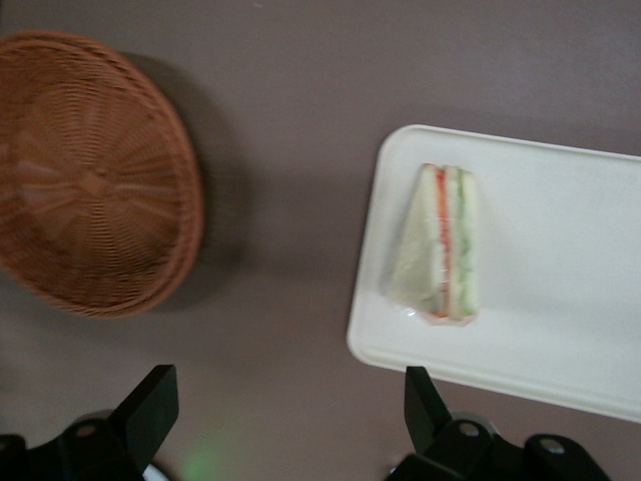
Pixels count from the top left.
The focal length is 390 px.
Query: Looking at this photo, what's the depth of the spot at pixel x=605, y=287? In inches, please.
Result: 15.0 inches
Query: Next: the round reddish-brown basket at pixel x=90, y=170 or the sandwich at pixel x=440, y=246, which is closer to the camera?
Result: The sandwich
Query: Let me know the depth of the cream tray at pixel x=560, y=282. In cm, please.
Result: 38.9 centimeters
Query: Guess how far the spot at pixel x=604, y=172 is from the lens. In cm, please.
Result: 35.1 centimeters
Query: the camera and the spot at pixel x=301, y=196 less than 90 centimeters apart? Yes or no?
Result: Yes
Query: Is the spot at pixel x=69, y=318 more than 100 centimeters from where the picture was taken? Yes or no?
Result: No
